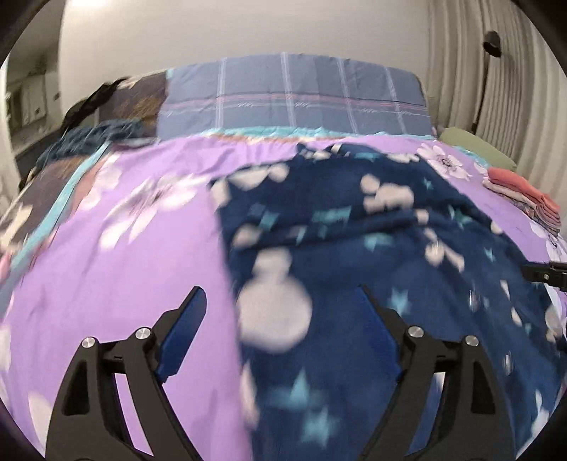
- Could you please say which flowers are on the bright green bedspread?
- The bedspread is purple, with pale flowers.
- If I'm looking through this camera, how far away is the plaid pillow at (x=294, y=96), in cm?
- 84.6 cm.
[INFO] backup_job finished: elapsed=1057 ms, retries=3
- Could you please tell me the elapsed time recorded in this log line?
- The elapsed time recorded is 1057 ms.
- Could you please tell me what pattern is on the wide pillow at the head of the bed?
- It has a plaid pattern of crossing lines.
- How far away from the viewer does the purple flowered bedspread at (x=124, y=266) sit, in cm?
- 22.6 cm.
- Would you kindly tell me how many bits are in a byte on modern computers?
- Eight bits
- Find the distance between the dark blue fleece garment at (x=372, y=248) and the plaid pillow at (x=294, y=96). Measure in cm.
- 88.8 cm.
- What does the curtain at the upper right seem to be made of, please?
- The curtain seems to be made of fabric.
